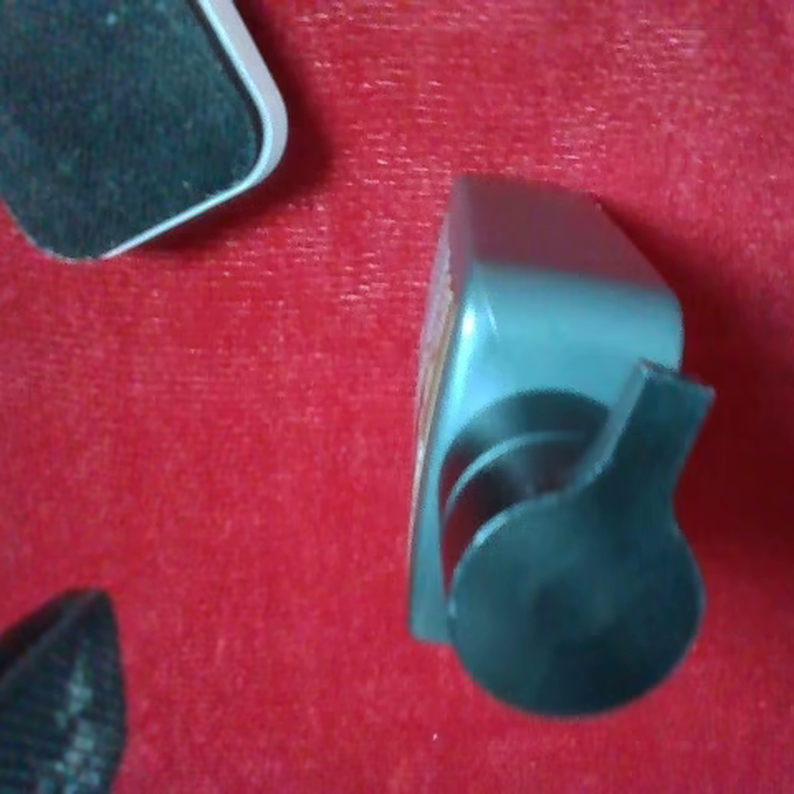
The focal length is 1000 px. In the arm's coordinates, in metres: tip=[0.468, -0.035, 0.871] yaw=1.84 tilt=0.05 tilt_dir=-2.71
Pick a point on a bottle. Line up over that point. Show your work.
Bottle: pixel (556, 571)
Going straight down, the gripper lands at: (498, 645)
Error right in the picture: about 0.007 m
Error up in the picture: about 0.011 m
Picture right, in the arm's axes = (cos(yaw), sin(yaw)) = (cos(1.84), sin(1.84)) = (-0.266, 0.964)
Picture up, in the arm's axes = (-sin(yaw), cos(yaw)) = (-0.964, -0.266)
Move = error right * picture right + error up * picture up = 0.007 * (-0.266, 0.964) + 0.011 * (-0.964, -0.266) = (-0.012, 0.004) m
Goal = tip + move = (0.468, -0.035) + (-0.012, 0.004) = (0.456, -0.031) m
Length of the move = sqrt((-0.012)^2 + 0.004^2) = 0.013 m
Lined up before the move (within 0.02 m)? 0.013 < 0.02, so yes
